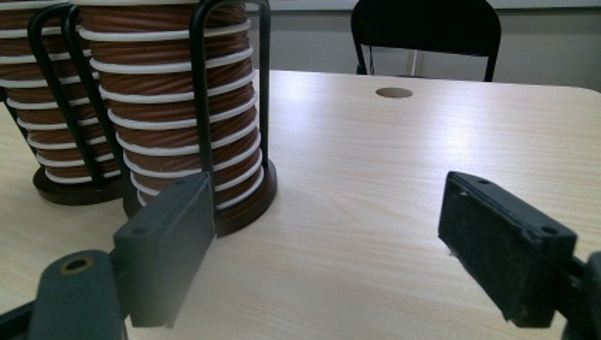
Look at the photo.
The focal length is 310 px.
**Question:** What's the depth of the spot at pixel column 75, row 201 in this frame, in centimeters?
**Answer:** 22.3 centimeters.

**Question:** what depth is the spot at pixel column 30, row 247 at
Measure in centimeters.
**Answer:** 19.1 centimeters.

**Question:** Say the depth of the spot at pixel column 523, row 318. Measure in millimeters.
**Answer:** 68 millimeters.

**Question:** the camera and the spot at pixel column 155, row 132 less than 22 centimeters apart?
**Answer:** Yes.

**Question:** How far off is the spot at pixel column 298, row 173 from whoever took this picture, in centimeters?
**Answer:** 25.3 centimeters.

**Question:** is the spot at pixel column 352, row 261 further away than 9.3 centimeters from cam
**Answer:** Yes.

